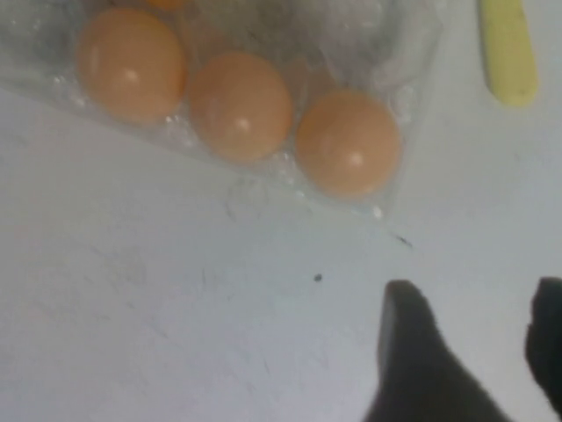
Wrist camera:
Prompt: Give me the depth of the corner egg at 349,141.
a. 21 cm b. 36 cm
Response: a

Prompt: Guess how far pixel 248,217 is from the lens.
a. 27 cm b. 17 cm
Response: a

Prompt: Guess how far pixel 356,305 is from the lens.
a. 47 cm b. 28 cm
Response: b

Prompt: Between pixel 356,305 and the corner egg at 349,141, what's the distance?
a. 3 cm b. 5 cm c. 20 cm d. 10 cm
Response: d

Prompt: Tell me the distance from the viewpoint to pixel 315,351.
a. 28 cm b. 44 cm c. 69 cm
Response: a

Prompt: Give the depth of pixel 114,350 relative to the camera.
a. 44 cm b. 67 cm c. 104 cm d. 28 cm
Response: d

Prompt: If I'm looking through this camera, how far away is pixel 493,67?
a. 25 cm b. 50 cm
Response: a

